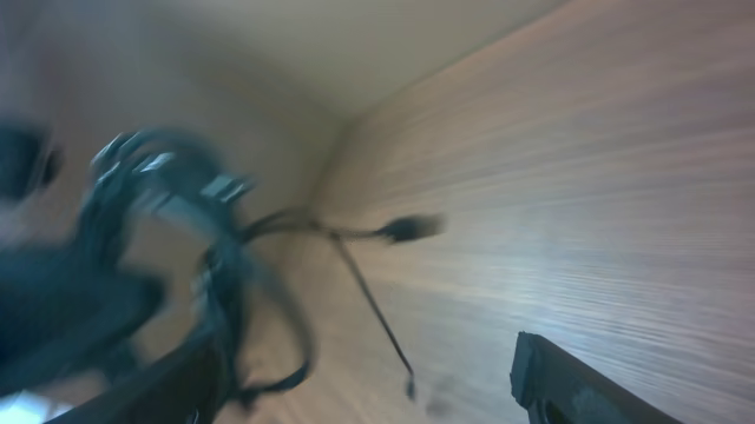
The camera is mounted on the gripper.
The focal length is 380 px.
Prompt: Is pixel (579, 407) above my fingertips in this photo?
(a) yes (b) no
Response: b

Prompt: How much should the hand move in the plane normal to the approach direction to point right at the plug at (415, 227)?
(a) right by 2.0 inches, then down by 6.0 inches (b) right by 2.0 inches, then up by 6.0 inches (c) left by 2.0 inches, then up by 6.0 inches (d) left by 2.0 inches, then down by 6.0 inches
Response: a

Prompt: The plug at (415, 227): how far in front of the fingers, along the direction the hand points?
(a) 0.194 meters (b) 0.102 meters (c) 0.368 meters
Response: c

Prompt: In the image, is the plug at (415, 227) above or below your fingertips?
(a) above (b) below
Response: a

